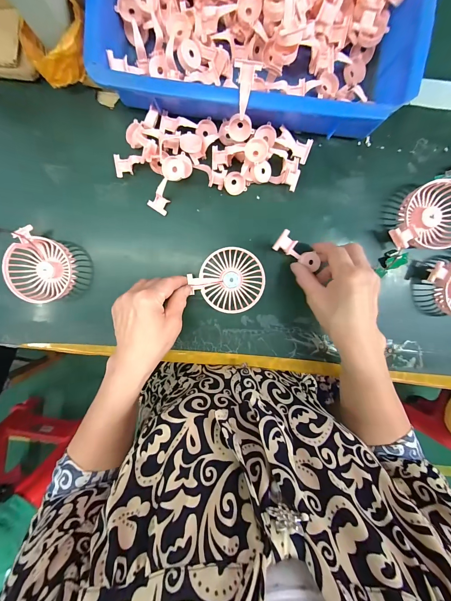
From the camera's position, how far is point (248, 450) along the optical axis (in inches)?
9.42

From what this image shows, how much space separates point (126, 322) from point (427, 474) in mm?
381

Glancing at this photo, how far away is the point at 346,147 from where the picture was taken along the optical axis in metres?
0.35

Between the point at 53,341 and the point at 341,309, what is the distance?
16.42 inches

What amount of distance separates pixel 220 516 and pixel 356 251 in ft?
0.98

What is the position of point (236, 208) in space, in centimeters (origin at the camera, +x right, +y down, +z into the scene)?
(1.6, -13.4, 35.7)

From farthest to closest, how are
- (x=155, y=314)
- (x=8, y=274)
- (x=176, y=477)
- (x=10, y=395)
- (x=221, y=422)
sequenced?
(x=10, y=395) → (x=8, y=274) → (x=155, y=314) → (x=221, y=422) → (x=176, y=477)

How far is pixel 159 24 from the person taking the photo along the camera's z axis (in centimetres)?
28.5

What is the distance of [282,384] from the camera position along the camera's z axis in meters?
0.35

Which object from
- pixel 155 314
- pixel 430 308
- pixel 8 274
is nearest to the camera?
pixel 155 314

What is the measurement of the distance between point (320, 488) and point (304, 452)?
32mm

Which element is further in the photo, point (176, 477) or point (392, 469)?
point (392, 469)

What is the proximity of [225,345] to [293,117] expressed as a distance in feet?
1.08

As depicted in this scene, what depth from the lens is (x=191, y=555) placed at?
167 millimetres

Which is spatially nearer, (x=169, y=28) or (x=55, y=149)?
(x=169, y=28)

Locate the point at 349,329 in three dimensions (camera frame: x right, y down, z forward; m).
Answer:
(0.139, 0.032, 0.284)

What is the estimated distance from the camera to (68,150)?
0.34 meters

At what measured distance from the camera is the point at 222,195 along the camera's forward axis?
353 millimetres

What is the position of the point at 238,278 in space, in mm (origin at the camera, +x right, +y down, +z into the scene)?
(19, -33, 363)

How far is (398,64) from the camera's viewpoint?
289 mm

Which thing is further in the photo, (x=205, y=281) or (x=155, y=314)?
(x=205, y=281)

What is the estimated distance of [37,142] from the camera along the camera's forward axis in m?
0.34

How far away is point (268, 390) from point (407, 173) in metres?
0.35
